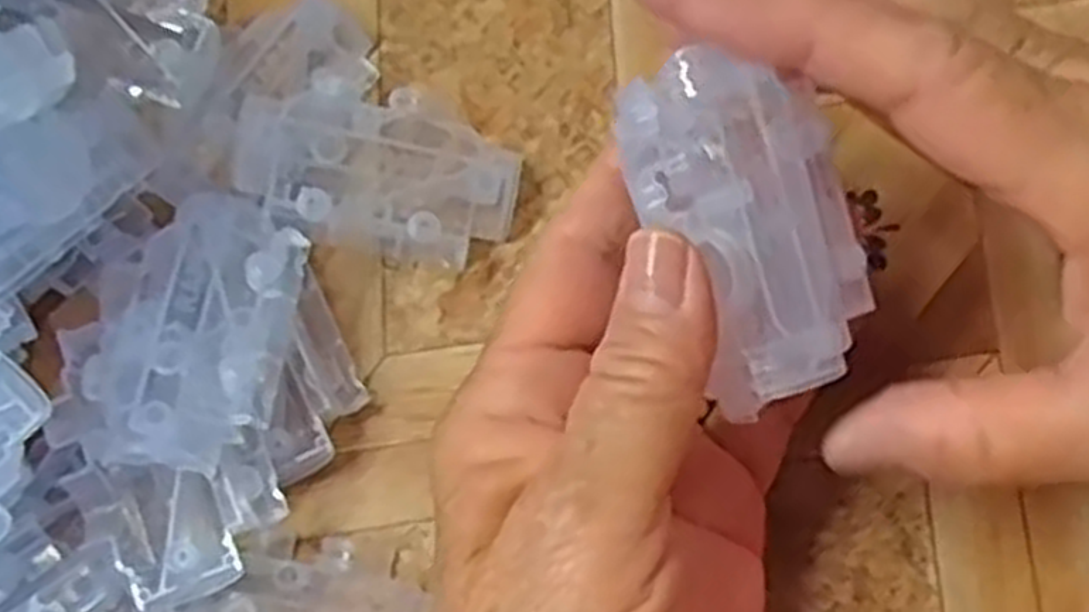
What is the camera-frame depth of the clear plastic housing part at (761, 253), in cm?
22.5
